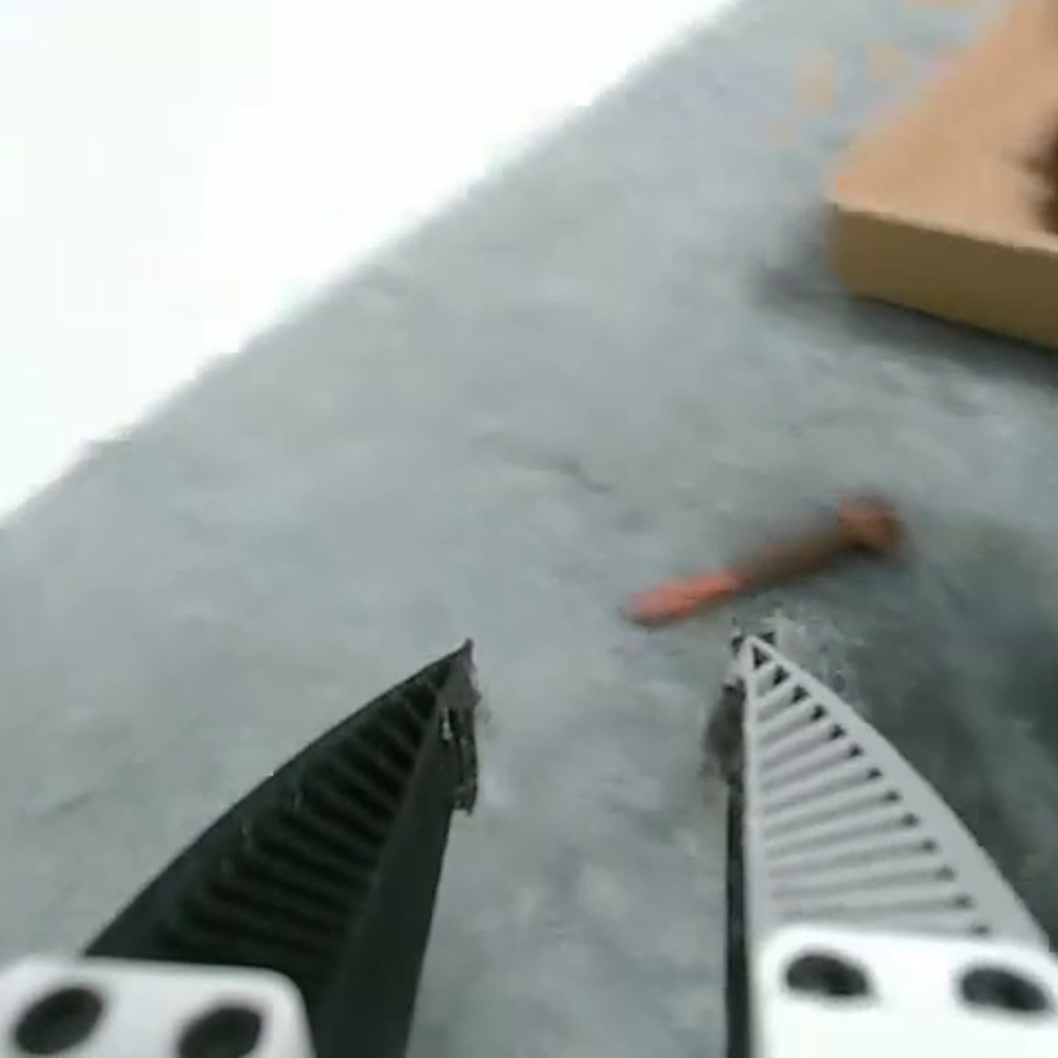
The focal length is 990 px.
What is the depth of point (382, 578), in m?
0.33
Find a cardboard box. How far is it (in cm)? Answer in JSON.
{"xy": [1006, 276], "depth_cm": 27.5}
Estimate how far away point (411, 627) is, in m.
0.31
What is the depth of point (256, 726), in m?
0.31
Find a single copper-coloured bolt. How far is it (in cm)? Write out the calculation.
Position in the image: (763, 565)
Endpoints: (631, 601), (897, 516)
Apparent size = √((897 − 631)² + (601 − 516)²) = 279 px
True size ≈ 7.5 cm
Distance from the camera = focal length × true size ÷ apparent size = 990 × 7.5 ÷ 279 = 26.6 cm
